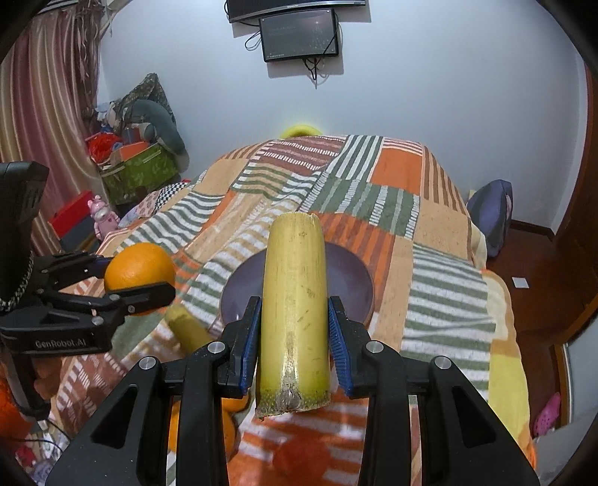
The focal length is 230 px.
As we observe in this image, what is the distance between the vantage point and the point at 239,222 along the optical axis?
436 millimetres

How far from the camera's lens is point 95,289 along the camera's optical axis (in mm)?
319

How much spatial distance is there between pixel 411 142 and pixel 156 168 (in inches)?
59.64

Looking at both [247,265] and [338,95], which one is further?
[338,95]

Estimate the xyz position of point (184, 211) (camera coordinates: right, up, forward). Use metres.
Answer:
(-0.244, 0.083, 0.477)

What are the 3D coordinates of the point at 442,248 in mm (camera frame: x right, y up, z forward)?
(272, 0, 356)

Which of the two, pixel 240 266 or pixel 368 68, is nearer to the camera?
pixel 240 266

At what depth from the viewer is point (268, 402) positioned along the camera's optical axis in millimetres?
76

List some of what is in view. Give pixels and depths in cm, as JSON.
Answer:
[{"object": "yellow stalk", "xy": [294, 310], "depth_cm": 9.7}]

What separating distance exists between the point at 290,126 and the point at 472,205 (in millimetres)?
1177

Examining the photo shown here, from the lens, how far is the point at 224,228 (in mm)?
421

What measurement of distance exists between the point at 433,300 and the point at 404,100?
1158mm

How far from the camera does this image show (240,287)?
1.004ft

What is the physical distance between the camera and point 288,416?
0.572 feet

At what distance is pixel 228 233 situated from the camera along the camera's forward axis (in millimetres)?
418

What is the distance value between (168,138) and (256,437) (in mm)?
1679

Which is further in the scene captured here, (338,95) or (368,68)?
(338,95)

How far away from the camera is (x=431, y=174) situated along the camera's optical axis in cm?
47.2
